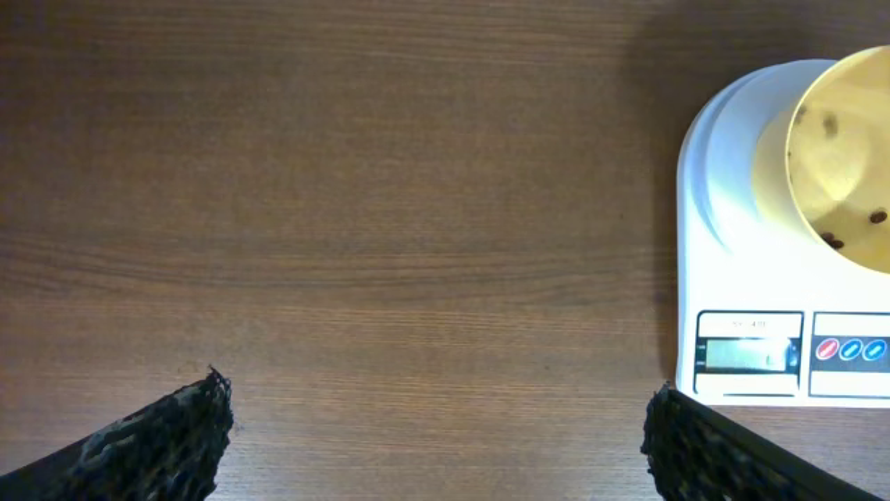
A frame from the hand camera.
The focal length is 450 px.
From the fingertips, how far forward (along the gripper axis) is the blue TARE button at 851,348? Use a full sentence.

Ignoring sideways offset, the blue TARE button at 851,348 is ahead of the fingertips along the tool axis by 15.9 cm.

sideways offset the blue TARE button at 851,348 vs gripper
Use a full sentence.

Measured sideways from the fingers, the position of the blue TARE button at 851,348 is 26.0 cm right.

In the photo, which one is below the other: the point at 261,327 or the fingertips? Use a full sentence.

In the photo, the fingertips are below the point at 261,327.

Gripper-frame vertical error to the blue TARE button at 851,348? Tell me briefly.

The gripper should go 11.0 cm down.

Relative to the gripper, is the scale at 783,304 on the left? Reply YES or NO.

NO

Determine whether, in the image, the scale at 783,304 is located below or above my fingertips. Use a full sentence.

The scale at 783,304 appears above the fingertips in the image.

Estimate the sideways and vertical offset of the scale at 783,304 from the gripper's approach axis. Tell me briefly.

Move 21.6 cm right and 8.4 cm down.

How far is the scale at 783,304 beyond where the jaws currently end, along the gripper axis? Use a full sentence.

Projected onto the approach axis, the distance from the fingertips to the scale at 783,304 comes to 17.1 cm.

